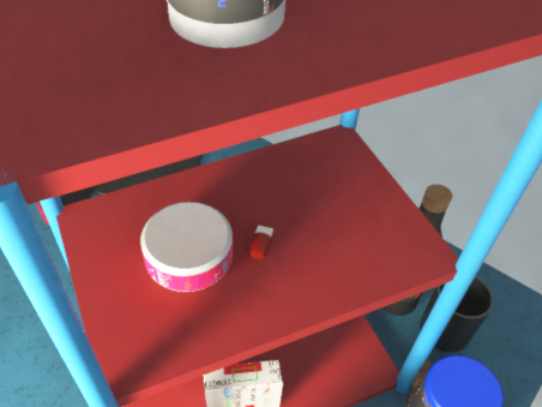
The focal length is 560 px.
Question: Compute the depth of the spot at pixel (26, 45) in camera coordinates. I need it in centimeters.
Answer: 31.3

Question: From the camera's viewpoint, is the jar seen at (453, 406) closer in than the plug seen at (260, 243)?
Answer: no

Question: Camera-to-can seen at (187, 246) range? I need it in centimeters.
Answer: 50.2

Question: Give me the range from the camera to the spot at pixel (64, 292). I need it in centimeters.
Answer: 31.0

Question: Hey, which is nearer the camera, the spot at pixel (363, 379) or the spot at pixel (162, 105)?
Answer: spot at pixel (162, 105)

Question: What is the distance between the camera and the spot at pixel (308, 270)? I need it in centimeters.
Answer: 53.4

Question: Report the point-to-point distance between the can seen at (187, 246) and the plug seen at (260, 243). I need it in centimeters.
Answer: 7.2

